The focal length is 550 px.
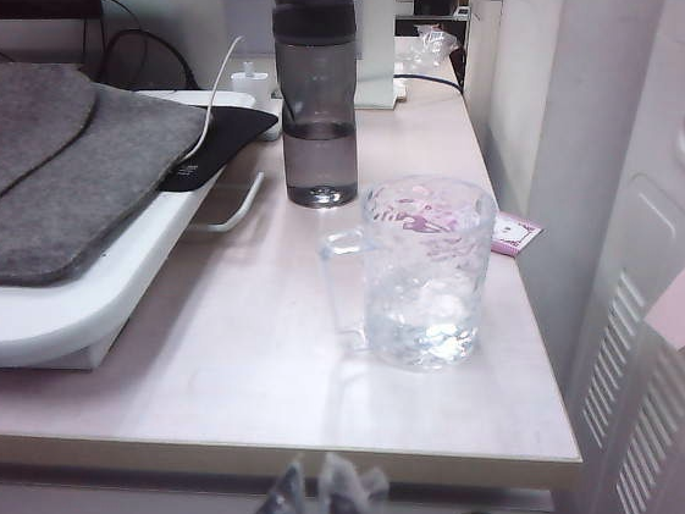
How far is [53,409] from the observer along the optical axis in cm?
32.2

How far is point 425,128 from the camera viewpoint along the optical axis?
72.5 cm

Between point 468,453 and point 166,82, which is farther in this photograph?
point 166,82

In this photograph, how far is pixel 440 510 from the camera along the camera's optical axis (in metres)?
0.331

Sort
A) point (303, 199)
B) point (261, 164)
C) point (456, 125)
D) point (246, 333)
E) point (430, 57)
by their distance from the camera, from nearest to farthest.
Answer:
point (246, 333), point (303, 199), point (261, 164), point (456, 125), point (430, 57)

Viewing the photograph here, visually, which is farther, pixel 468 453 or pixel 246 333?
pixel 246 333

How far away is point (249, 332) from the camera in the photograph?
374mm

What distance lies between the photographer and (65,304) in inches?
12.04

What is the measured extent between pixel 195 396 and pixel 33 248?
125 mm

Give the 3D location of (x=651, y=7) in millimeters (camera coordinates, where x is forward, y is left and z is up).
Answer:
(435, -246, 199)

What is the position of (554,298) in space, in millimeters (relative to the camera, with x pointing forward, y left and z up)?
(582, -226, -44)

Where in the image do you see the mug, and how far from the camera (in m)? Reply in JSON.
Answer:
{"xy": [427, 270], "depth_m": 0.297}

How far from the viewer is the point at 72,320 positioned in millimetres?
295

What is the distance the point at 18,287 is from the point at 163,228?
0.302 ft

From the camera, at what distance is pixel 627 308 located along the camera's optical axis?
0.460m

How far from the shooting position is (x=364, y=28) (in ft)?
2.460

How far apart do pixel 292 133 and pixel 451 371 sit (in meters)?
0.273

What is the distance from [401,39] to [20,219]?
3.474 feet
